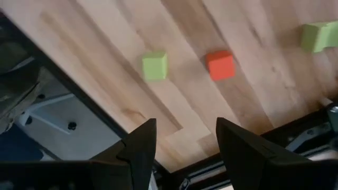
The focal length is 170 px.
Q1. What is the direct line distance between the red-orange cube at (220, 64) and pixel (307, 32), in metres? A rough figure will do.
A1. 0.12 m.

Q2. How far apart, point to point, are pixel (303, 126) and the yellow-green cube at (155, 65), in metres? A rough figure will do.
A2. 0.26 m.

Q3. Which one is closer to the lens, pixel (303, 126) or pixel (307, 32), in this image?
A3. Pixel (307, 32).

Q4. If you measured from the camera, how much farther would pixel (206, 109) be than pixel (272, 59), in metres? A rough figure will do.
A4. 0.05 m.

